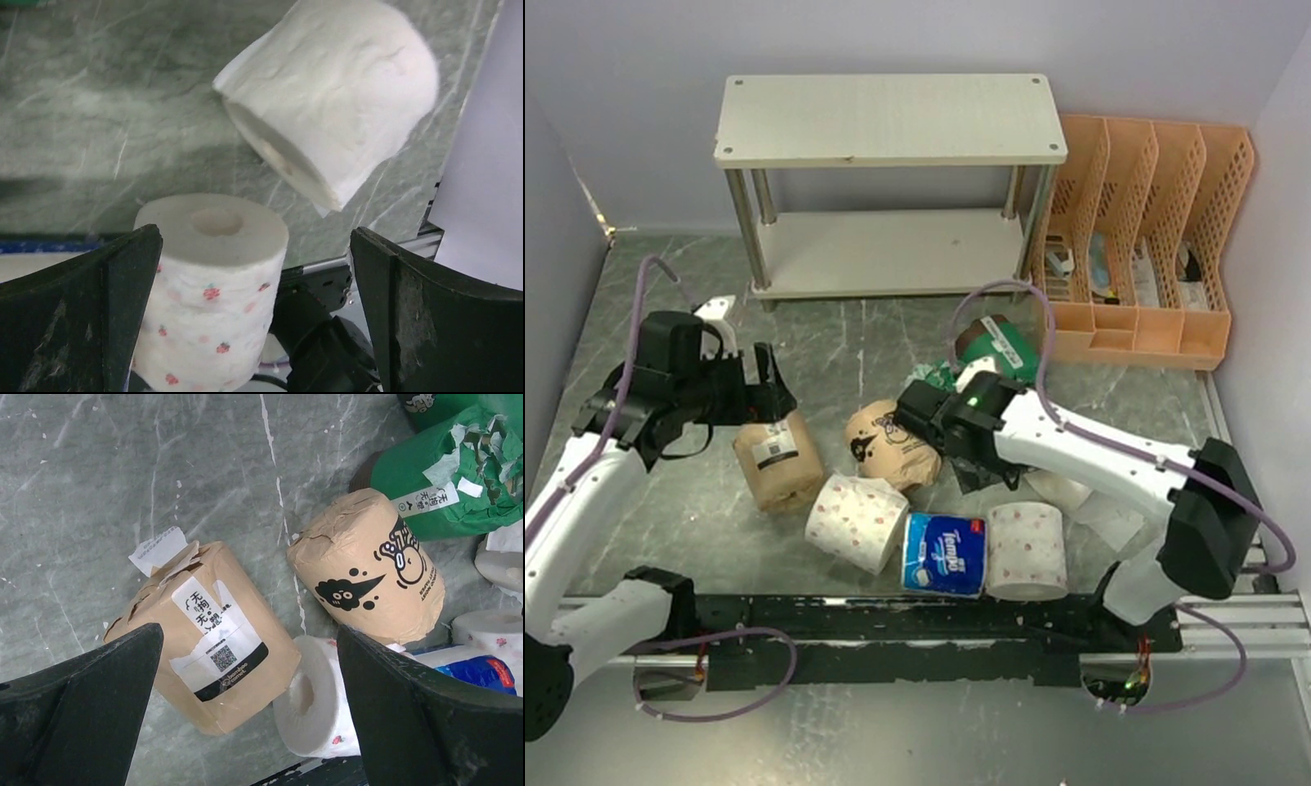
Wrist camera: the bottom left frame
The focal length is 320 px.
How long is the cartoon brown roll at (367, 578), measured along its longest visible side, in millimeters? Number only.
153
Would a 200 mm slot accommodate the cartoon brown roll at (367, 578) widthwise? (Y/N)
Y.
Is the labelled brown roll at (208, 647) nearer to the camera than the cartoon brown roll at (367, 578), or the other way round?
labelled brown roll
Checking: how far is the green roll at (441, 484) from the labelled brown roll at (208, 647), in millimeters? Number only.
223
